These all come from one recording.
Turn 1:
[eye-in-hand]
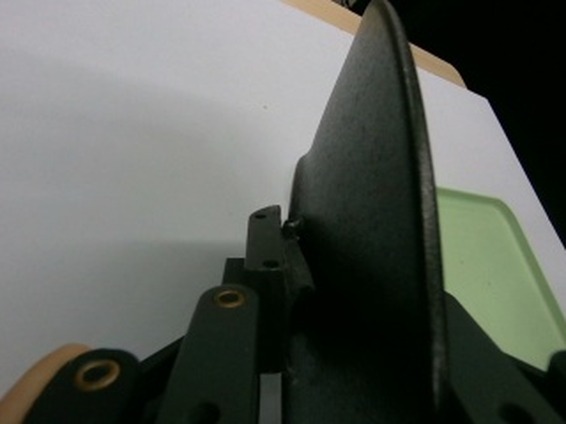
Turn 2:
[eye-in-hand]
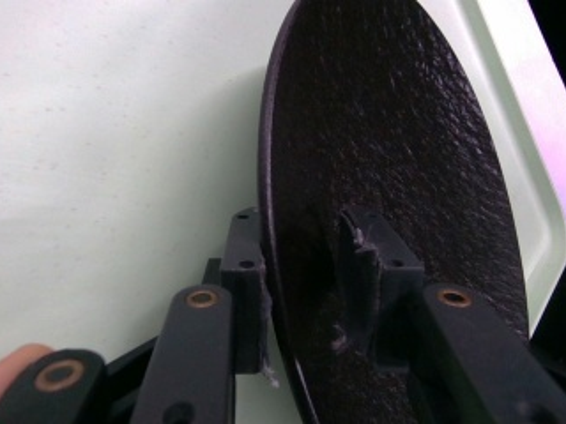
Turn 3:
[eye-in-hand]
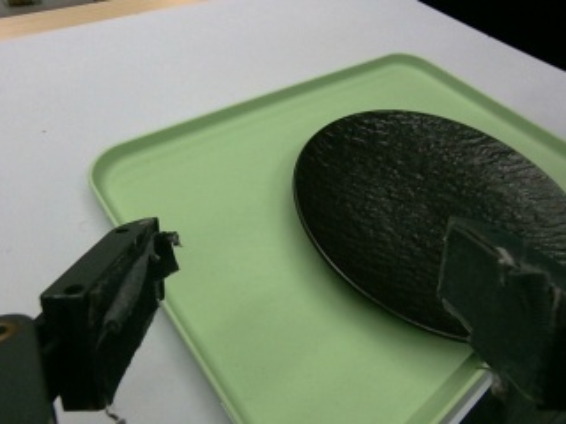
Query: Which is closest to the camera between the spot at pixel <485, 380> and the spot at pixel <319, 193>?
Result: Between the spot at pixel <319, 193> and the spot at pixel <485, 380>, the nearer to the camera turns out to be the spot at pixel <485, 380>.
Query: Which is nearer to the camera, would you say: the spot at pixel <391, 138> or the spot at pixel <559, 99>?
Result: For the spot at pixel <391, 138> versus the spot at pixel <559, 99>, closer to the camera is the spot at pixel <391, 138>.
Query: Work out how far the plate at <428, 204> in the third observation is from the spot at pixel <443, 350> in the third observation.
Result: The straight-line distance between the plate at <428, 204> in the third observation and the spot at pixel <443, 350> in the third observation is 4.5 in.
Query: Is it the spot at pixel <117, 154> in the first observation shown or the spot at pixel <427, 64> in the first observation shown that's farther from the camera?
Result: In terms of distance to the camera, between the spot at pixel <117, 154> in the first observation shown and the spot at pixel <427, 64> in the first observation shown the larger belongs to the spot at pixel <427, 64> in the first observation shown.
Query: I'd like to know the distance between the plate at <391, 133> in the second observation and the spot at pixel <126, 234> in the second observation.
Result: As the crow flies, the plate at <391, 133> in the second observation to the spot at pixel <126, 234> in the second observation is 4.5 in.
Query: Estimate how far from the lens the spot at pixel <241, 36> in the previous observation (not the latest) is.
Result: The depth of the spot at pixel <241, 36> in the previous observation (not the latest) is 6.6 in.
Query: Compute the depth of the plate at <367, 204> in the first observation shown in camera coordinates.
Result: The distance between the lens and the plate at <367, 204> in the first observation shown is 3.0 in.
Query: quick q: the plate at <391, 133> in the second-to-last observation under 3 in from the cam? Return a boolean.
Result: false
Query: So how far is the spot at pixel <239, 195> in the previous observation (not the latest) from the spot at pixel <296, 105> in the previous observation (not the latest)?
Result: The segment joining the spot at pixel <239, 195> in the previous observation (not the latest) and the spot at pixel <296, 105> in the previous observation (not the latest) has a length of 2.2 in.
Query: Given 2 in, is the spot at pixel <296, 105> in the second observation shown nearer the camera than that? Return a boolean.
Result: false
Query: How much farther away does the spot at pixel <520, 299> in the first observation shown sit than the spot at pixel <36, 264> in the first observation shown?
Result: Depth-wise, the spot at pixel <520, 299> in the first observation shown exceeds the spot at pixel <36, 264> in the first observation shown by 11.0 in.
